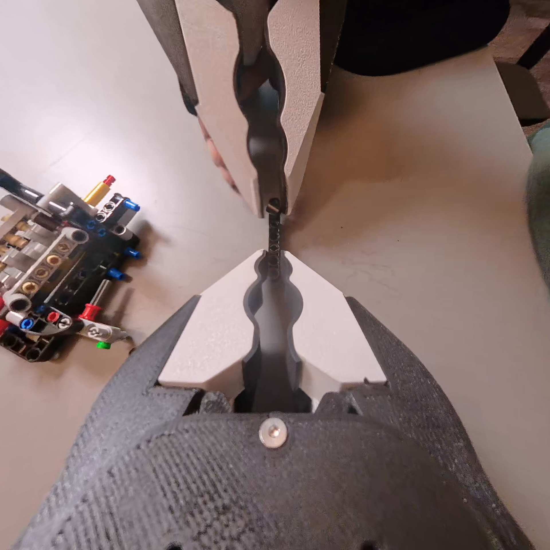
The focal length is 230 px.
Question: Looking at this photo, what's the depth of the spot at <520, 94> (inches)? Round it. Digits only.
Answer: 12

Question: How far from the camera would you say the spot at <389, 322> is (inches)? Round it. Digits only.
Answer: 6

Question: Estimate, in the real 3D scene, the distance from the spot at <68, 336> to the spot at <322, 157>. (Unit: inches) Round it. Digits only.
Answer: 8

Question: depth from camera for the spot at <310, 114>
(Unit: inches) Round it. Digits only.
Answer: 5

